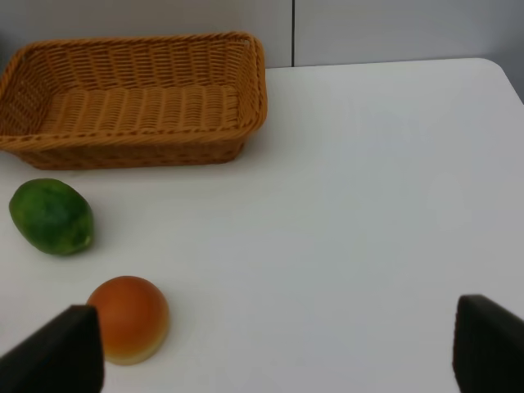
Q1. Distance between end-effector fingertips and the peach-like fruit seen at [129, 318]? Tell me briefly.
A1. Approximately 0.282 metres.

Q2. distance left right from fingers to the green fruit seen at [51, 216]? Tell me briefly.
A2. 0.178 metres to the left.

Q3. Please estimate how far the green fruit seen at [51, 216] lies ahead of the gripper tips along its pointing axis. Tell me briefly.
A3. Close to 0.305 metres.

